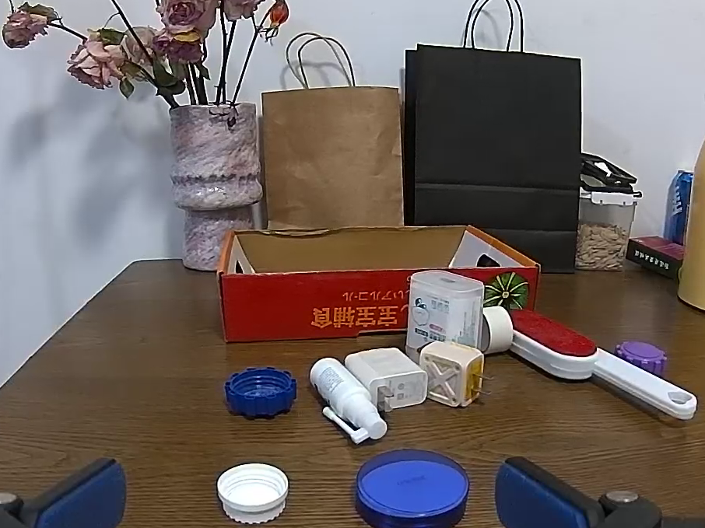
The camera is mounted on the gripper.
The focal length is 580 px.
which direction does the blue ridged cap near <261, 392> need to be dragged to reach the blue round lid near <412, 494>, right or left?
right
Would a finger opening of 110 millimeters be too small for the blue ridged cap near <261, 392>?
no
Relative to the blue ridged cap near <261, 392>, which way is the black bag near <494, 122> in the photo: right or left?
right
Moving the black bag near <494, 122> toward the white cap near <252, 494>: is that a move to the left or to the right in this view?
left
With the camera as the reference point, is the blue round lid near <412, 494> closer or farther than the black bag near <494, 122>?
closer
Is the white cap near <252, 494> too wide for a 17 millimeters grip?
yes
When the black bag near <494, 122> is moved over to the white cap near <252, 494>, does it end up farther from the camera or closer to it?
closer
